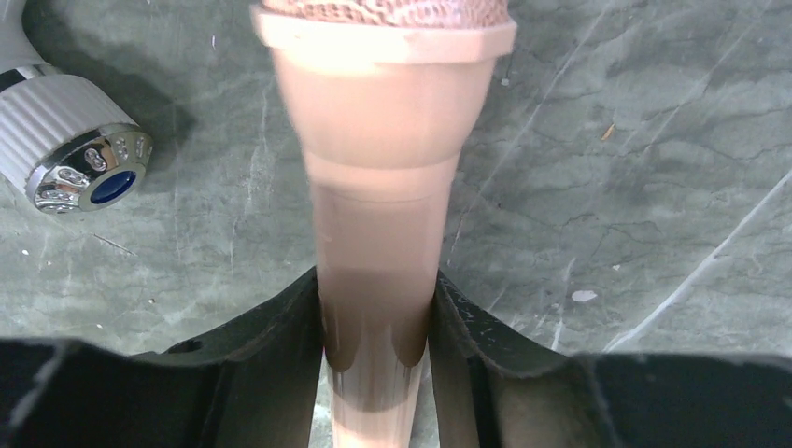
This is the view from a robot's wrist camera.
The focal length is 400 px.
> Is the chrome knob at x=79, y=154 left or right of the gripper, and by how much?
The horizontal offset in the image from the tool tip to the chrome knob at x=79, y=154 is 8 cm left.
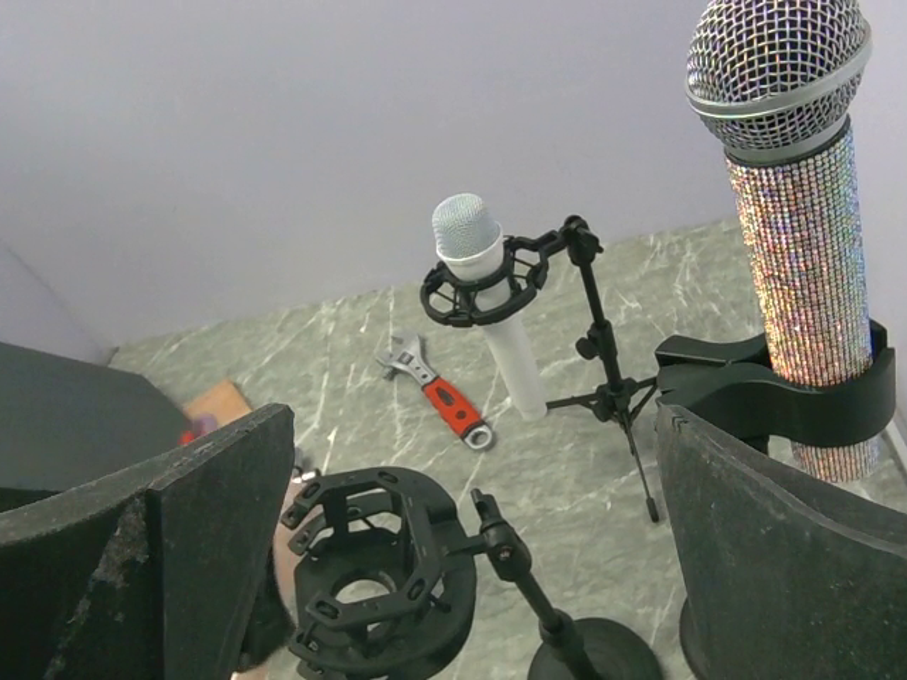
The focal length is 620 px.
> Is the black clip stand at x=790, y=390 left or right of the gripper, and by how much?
The horizontal offset in the image from the tool tip to the black clip stand at x=790, y=390 is 13 cm right.
